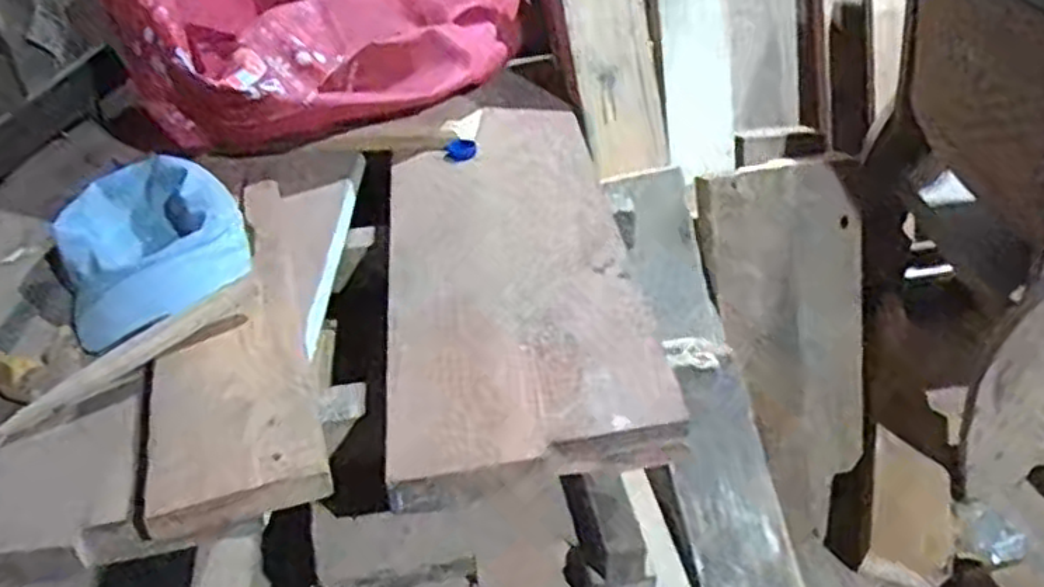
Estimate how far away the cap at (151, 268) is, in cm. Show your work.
Opposite edges: (63, 285), (233, 196)
True span ~ 18.2 cm
Apparent span = sqrt((233 - 63)**2 + (285 - 196)**2) = 192 px
Focal length ~ 880 px
Distance from the camera = focal length * true span / apparent span = 880 * 18.2 / 192 = 83.4 cm
